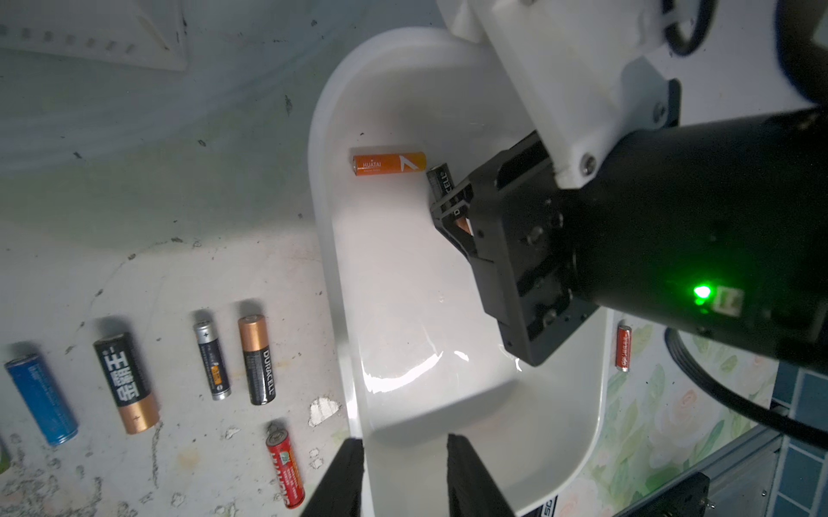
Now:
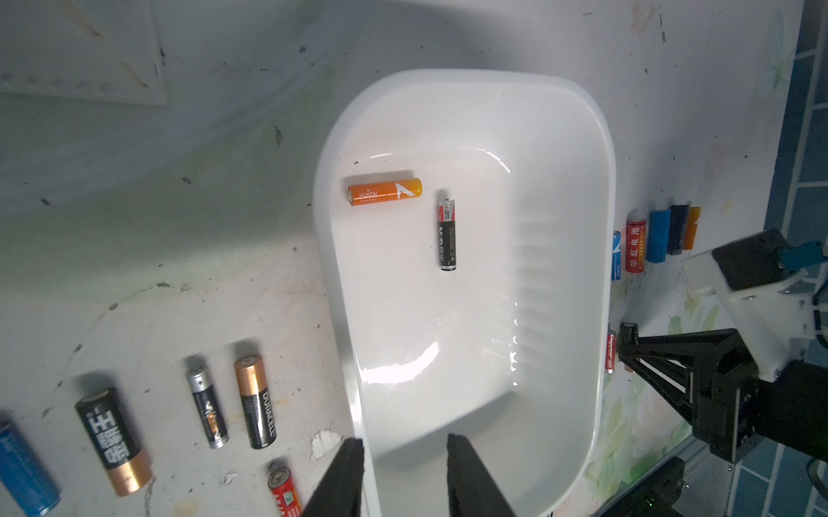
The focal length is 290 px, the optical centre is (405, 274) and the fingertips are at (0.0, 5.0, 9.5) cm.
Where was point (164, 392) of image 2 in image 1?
[173, 342]
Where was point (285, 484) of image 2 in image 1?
[282, 443]
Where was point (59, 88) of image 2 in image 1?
[92, 49]
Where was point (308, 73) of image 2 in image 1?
[319, 45]
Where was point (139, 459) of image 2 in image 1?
[148, 401]
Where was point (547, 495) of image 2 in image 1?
[548, 483]
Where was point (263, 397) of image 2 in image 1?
[264, 355]
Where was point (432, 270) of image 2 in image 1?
[435, 246]
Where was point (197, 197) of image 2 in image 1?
[211, 160]
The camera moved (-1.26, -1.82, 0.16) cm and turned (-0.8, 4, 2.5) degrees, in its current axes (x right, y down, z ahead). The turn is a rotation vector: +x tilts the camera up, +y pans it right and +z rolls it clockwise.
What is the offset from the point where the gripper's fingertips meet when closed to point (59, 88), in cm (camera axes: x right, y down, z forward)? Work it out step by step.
Same point in image 1: (92, 49)
Lens distortion: small, but non-square pixels can throw off triangulation
Estimated depth ≈ 11.0 cm
Right of the camera ≈ -13.1 cm
Down from the camera ≈ -6.7 cm
Offset = (right, down, depth) − fingertips = (-13.1, -6.7, 11.0) − (0.0, 5.0, 9.5) = (-13.1, -11.7, 1.5) cm
Between the fingers? no
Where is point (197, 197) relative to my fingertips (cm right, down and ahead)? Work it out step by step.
Same point in image 1: (211, 160)
Lens distortion: small
Without the rotation = (211, 160) rotated by (0.8, -4, -2.5) degrees = (174, 159)
Shift in y = 159 − 197 = -38 px
Pixels from centre = 159 − 274 = -115 px
Depth = (focal length × move down − pixels from centre × move ahead) ÷ shift = (290 × (-1.82) − (-115) × 0.16) ÷ (-38) = (-527.8 − (-18.4)) ÷ (-38) = -509.4 ÷ (-38) = 13.4 cm
Right of the camera ≈ -9.6 cm
Down from the camera ≈ -3.3 cm
Offset = (right, down, depth) − fingertips = (-9.6, -3.3, 13.4) − (0.0, 5.0, 9.5) = (-9.6, -8.3, 3.9) cm
Between the fingers? no
